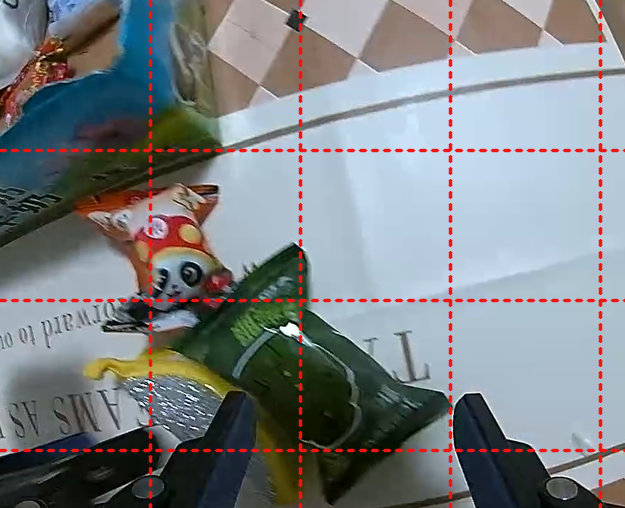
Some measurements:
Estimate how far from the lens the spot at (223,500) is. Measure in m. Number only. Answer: 0.078
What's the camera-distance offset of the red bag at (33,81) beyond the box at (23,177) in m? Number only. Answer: 0.041
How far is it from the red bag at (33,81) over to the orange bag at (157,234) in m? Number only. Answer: 0.157
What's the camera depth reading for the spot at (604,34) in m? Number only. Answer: 0.204
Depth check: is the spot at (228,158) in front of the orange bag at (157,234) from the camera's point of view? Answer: No
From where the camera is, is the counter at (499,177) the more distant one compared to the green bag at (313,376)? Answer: Yes
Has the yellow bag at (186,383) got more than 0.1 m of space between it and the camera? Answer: Yes
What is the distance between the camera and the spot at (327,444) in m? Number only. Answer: 0.184
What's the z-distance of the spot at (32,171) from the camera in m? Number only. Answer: 0.187
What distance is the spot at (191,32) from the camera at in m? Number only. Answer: 0.216
